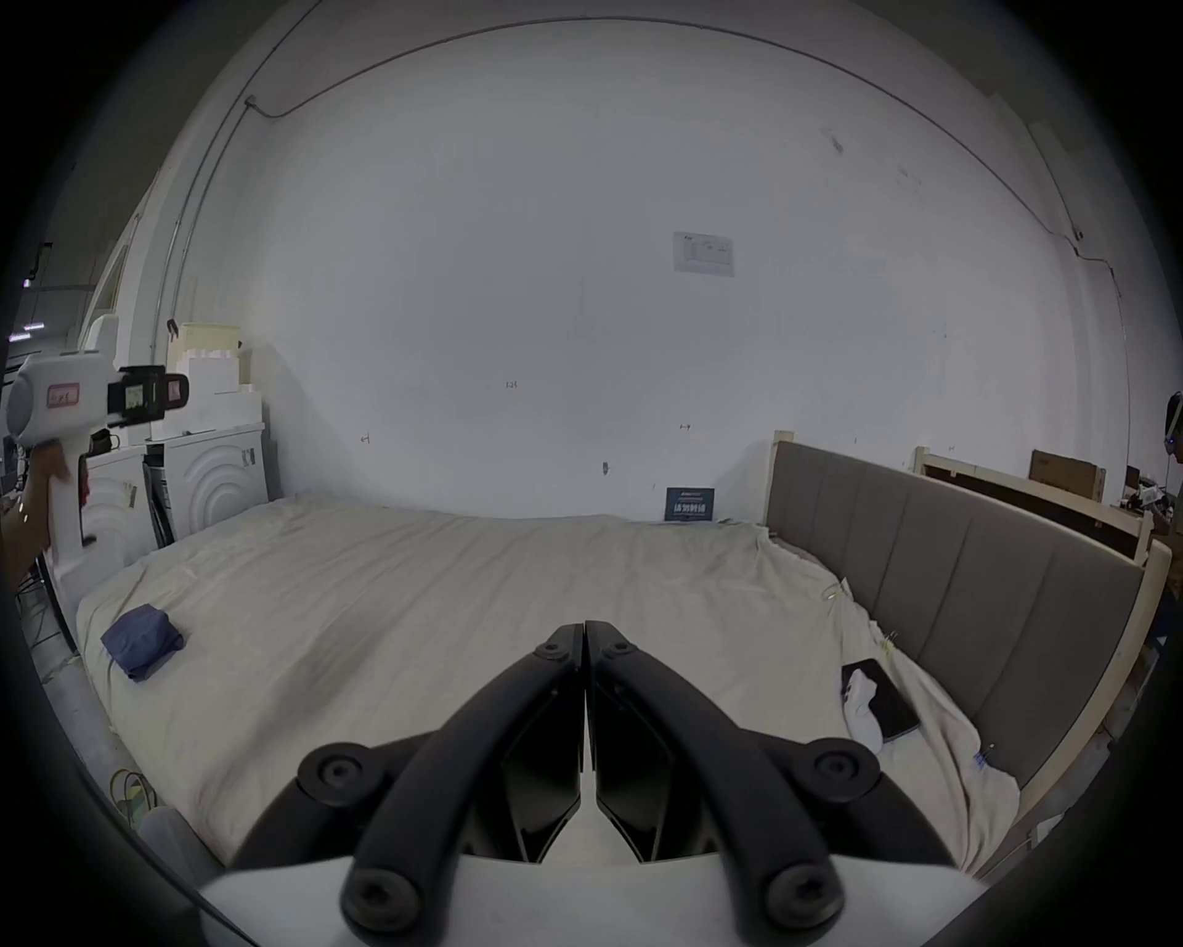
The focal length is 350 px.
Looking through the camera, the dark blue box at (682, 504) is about 122.0 cm away.
